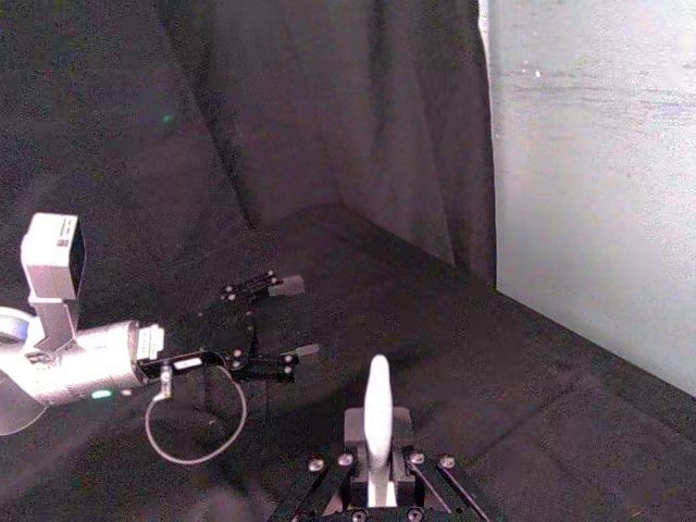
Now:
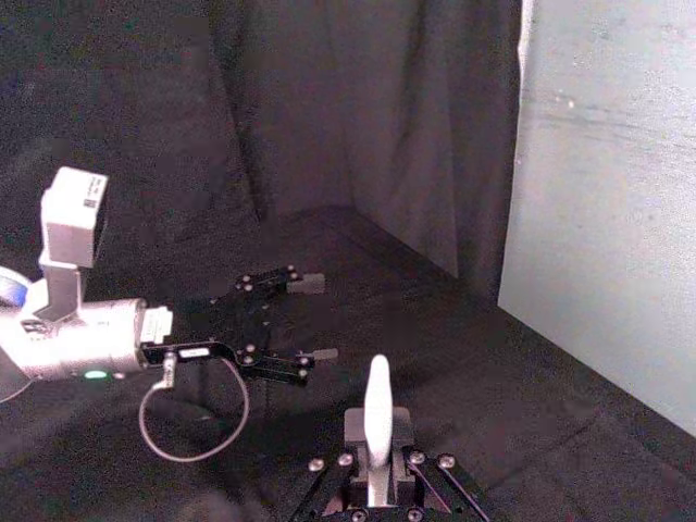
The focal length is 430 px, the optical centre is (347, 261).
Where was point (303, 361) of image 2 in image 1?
[288, 359]
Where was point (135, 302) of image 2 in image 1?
[128, 324]
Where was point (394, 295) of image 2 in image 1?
[383, 284]
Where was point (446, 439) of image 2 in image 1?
[436, 416]
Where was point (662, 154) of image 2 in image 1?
[630, 112]
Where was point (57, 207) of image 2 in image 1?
[34, 250]
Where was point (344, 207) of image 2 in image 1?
[332, 204]
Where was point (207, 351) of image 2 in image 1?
[199, 361]
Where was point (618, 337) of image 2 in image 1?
[615, 296]
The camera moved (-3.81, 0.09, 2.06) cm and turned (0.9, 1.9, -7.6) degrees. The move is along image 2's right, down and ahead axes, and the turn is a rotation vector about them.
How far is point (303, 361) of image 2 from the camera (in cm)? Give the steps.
In image 1: (288, 359)
Lens distortion: small
Corrected for the turn = (288, 359) rotated by (-0.9, -1.9, 7.6) degrees = (260, 357)
Disparity in x = 260 - 303 = -43 px
Pixels from centre = 260 - 347 = -87 px
Depth = (focal length * move right - pixels from centre * move ahead) / disparity = (430 * (-3.81) - (-87) * 2.06) / (-43) = (-1638.3 - (-179.22)) / (-43) = -1459.08 / (-43) = 33.9 cm
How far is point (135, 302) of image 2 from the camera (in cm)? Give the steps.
In image 1: (128, 324)
Lens distortion: small
Corrected for the turn = (128, 324) rotated by (-0.9, -1.9, 7.6) degrees = (102, 301)
Disparity in x = 102 - 135 = -33 px
Pixels from centre = 102 - 347 = -245 px
Depth = (focal length * move right - pixels from centre * move ahead) / disparity = (430 * (-3.81) - (-245) * 2.06) / (-33) = (-1638.3 - (-504.7)) / (-33) = -1133.6 / (-33) = 34.4 cm
